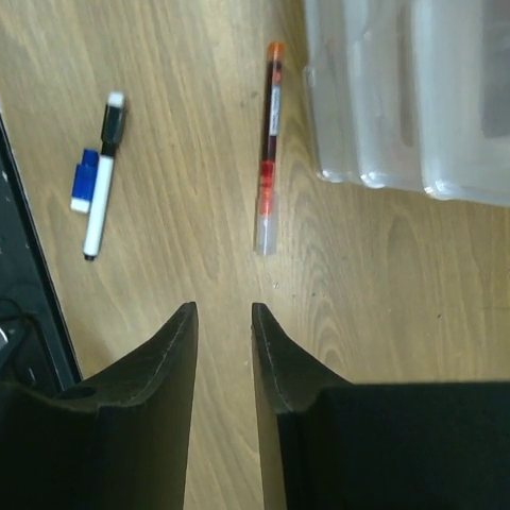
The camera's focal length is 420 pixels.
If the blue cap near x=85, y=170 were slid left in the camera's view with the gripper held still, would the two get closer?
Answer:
no
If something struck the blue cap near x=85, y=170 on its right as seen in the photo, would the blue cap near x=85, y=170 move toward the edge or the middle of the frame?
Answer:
the edge
